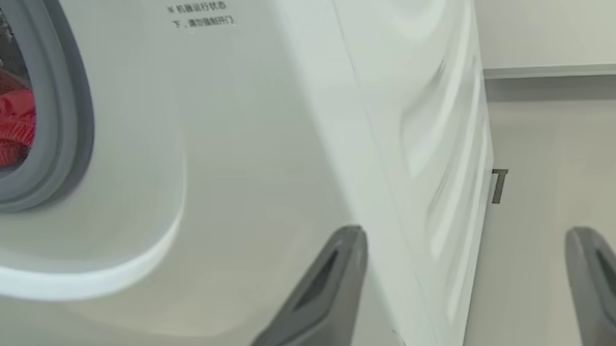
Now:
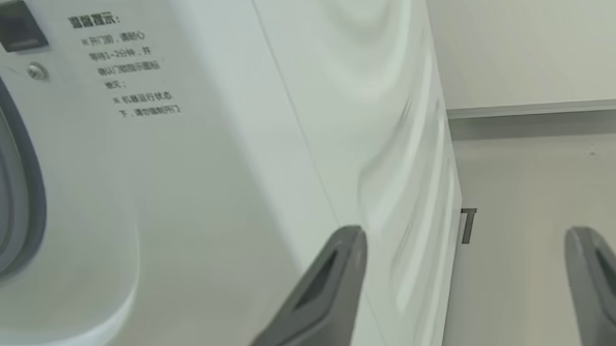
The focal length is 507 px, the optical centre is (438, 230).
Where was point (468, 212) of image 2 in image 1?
[499, 173]
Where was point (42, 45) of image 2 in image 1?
out of view
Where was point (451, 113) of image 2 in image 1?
[488, 72]
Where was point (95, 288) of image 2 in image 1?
[139, 217]
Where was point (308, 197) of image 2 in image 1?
[353, 128]
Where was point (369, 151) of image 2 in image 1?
[410, 93]
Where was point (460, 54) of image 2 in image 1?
[497, 9]
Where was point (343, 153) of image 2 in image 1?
[386, 90]
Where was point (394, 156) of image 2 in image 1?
[433, 103]
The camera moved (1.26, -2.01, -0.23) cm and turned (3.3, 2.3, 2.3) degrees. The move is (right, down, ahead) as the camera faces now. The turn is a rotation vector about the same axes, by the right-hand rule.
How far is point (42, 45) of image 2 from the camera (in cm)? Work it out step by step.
In image 1: out of view, so can't triangulate
Estimated depth: about 22.5 cm
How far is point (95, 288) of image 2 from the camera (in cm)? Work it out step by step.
In image 1: (139, 217)
Lens distortion: small
Without the rotation = (139, 217) rotated by (-3.3, -2.3, -2.3) degrees = (111, 259)
Shift in y = 259 - 288 = -29 px
Pixels from centre = 259 - 230 = 29 px
Depth = (focal length * move down - pixels from centre * move ahead) / shift = (507 * (-2.01) - 29 * (-0.23)) / (-29) = (-1019.07 - (-6.67)) / (-29) = -1012.4 / (-29) = 34.9 cm
